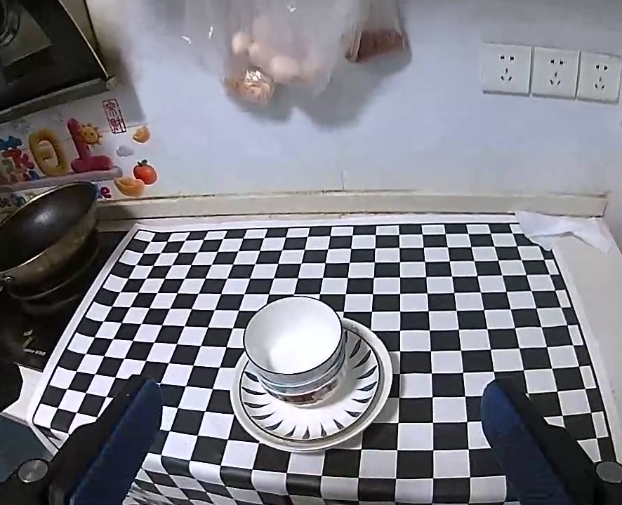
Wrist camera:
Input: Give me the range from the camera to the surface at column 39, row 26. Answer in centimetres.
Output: I'd estimate 57.7 cm.
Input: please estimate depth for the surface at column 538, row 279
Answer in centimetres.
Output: Its depth is about 62.8 cm.
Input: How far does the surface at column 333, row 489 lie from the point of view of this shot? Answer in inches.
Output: Roughly 17.1 in.
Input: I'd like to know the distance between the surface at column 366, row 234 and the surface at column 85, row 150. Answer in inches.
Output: My estimate is 25.1 in.
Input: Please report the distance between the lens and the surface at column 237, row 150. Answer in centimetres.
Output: The depth is 80.7 cm.
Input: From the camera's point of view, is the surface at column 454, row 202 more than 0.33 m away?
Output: yep
